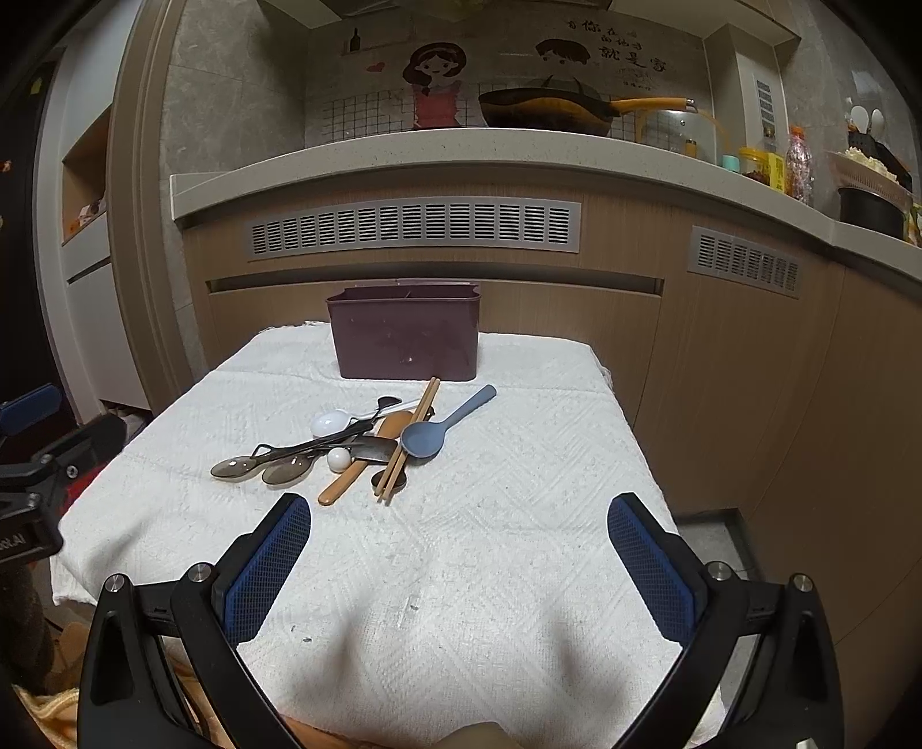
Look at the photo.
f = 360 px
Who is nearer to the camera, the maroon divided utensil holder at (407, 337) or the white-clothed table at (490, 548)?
The white-clothed table

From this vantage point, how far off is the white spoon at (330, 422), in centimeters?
33.6 centimeters

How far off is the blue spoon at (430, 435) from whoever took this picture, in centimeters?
32.9 centimeters

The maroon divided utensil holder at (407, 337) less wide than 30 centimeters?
Yes

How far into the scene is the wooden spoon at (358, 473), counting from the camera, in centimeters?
29.3 centimeters

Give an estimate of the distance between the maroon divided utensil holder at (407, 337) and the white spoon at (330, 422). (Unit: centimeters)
14.1 centimeters

